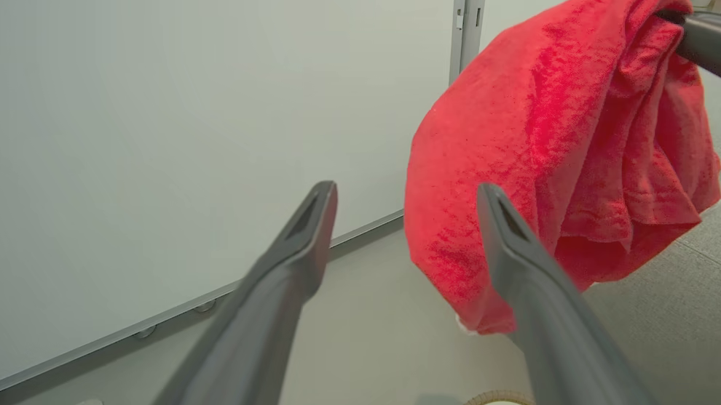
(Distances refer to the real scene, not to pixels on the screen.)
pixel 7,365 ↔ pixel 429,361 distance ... 27.1 in.
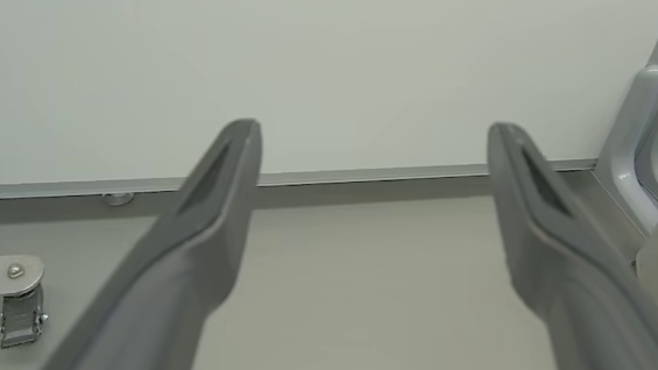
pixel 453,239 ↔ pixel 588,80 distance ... 10.8 in.
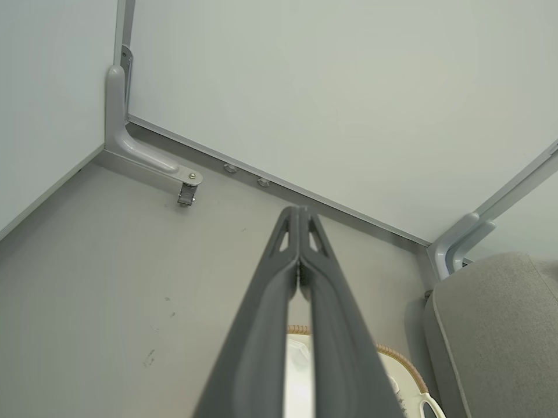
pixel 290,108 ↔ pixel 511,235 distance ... 30.4 in.
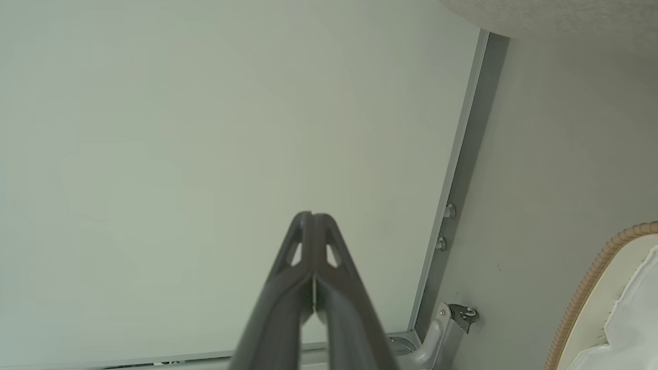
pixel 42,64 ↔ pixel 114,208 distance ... 11.5 in.
